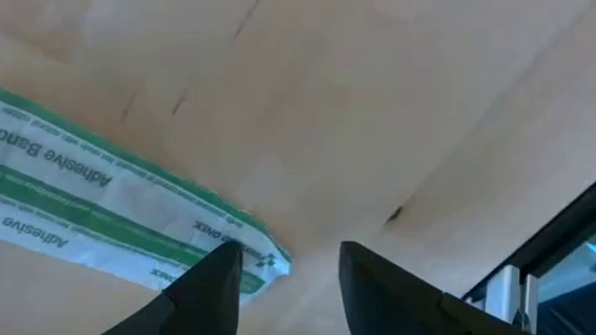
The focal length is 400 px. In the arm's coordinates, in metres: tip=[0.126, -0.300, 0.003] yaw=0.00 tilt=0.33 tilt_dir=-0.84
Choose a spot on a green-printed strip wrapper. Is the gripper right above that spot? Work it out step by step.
Green-printed strip wrapper: pixel (10, 176)
Spot straight below the gripper: (288, 245)
Gap right in the image ≈ -0.065 m
Gap up in the image ≈ 0.031 m
Image right, in the arm's axes = (cos(yaw), sin(yaw)) = (cos(0.00), sin(0.00)) = (1.000, 0.000)
Image up, in the arm's axes = (-sin(yaw), cos(yaw)) = (0.000, 1.000)
Move = gap right * image right + gap up * image up = -0.065 * (1.000, 0.000) + 0.031 * (0.000, 1.000) = (-0.065, 0.031) m
New position = tip + move = (0.126, -0.300) + (-0.065, 0.031) = (0.061, -0.269) m
Length of the move = sqrt((-0.065)^2 + 0.031^2) = 0.072 m
Lined up (within 0.02 m)? 0.072 >= 0.02, so no
